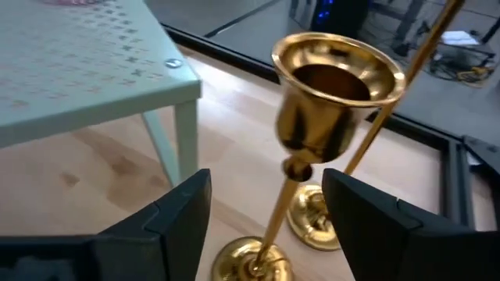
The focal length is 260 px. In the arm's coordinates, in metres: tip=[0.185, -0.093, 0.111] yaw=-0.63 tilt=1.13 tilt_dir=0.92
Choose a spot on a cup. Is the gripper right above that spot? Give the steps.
Cup: at (332, 86)
Spot straight below the gripper: (273, 181)
Offset right in the image ≈ 0.012 m
Offset up in the image ≈ 0.001 m
Image right, in the arm's axes = (cos(yaw), sin(yaw)) = (cos(-0.63), sin(-0.63)) = (0.808, -0.589)
Image up, in the arm's axes = (-sin(yaw), cos(yaw)) = (0.589, 0.808)
Move = offset right × image right + offset up × image up = 0.012 × (0.808, -0.589) + 0.001 × (0.589, 0.808) = (0.010, -0.006) m
Target = tip + move = (0.185, -0.093) + (0.010, -0.006) = (0.195, -0.099) m
Length of the move = √(0.010² + (-0.006)²) = 0.012 m
Lined up (within 0.02 m)? 0.012 < 0.02, so yes
